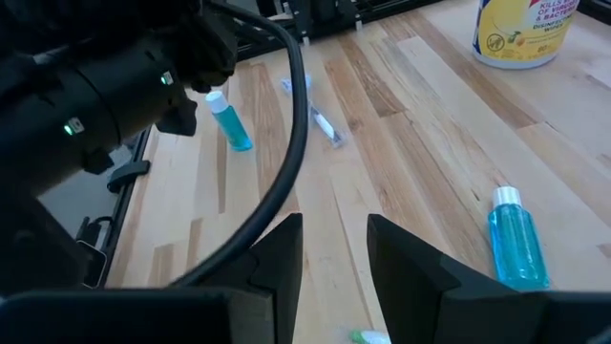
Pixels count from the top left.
Checking alignment with the plastic-wrapped toothbrush near x=336, y=138: does the arm go left or right?
Options: left | right
Answer: right
If you want to line up with the blue mouthwash bottle near x=516, y=248, is it a left or a right move?
Options: right | left
Answer: right
Depth of the blue mouthwash bottle near x=516, y=248 from the viewer?
Options: 134mm | 252mm | 473mm | 72mm
Answer: 252mm
Would moving the gripper 400mm in its pointing direction leave it still before the plastic-wrapped toothbrush near x=336, y=138?
Options: No | Yes
Answer: No
wrist view, how much up or down to line the jaws with the blue mouthwash bottle near x=516, y=248?
Options: up 90mm | down 90mm
Answer: down 90mm
